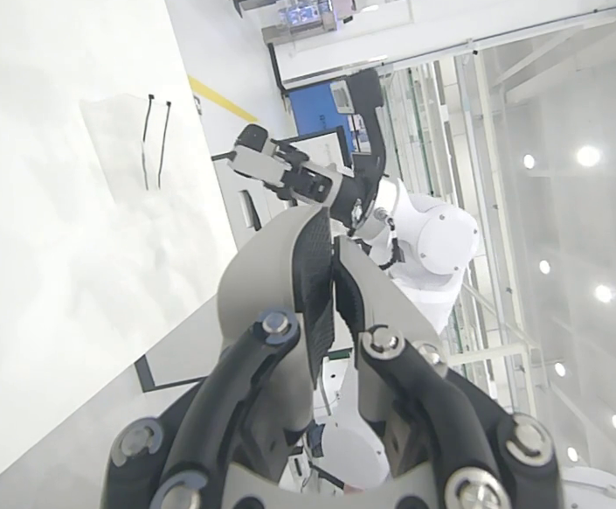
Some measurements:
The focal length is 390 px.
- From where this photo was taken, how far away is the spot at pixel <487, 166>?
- 403.1 centimeters
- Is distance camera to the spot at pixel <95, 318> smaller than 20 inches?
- Yep
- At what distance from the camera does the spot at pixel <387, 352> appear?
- 8.7 centimeters
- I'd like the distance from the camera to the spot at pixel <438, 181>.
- 427.9 centimeters
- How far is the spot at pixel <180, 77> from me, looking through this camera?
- 54.1 centimeters
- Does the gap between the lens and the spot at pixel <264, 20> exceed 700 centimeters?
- Nope
